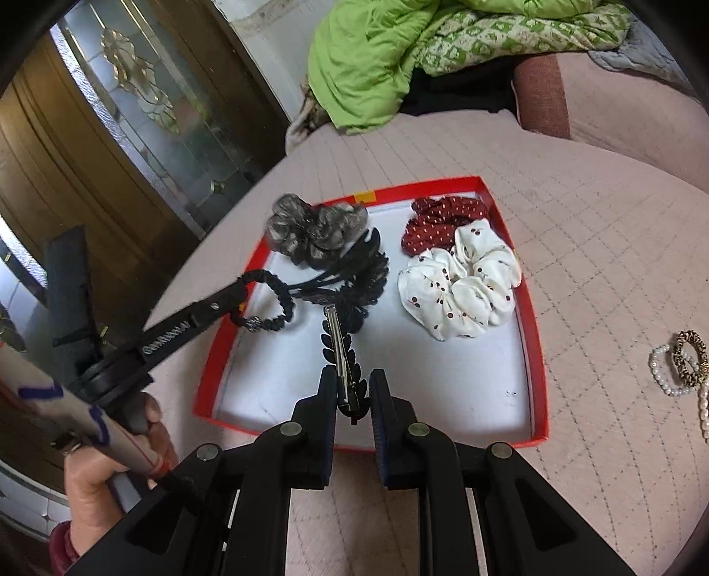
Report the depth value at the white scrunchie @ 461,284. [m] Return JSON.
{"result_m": 0.174}
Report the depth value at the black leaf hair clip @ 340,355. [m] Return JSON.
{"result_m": 0.131}
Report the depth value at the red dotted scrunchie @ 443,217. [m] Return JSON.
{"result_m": 0.218}
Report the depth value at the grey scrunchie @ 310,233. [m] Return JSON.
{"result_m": 0.239}
